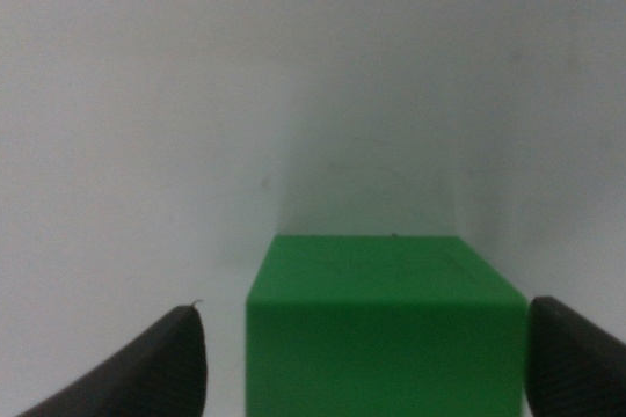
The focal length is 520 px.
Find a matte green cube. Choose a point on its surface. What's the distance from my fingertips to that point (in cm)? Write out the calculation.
Where the fingertips would meet: at (367, 337), depth: about 11.9 cm
Matte green cube: at (383, 324), depth: about 9.6 cm
Ahead = object depth - fingertip depth = 9.6 - 11.9 = -2.3 cm
Right of the fingertips: about 0.2 cm
Down from the fingertips: about -0.8 cm
Straight-line distance = sqrt(ahead^2 + right^2 + down^2) = sqrt((-2.3)^2 + 0.2^2 + (-0.8)^2) = 2.4 cm
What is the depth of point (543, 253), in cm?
14.7
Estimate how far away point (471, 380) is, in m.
0.100
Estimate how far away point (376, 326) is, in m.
0.096
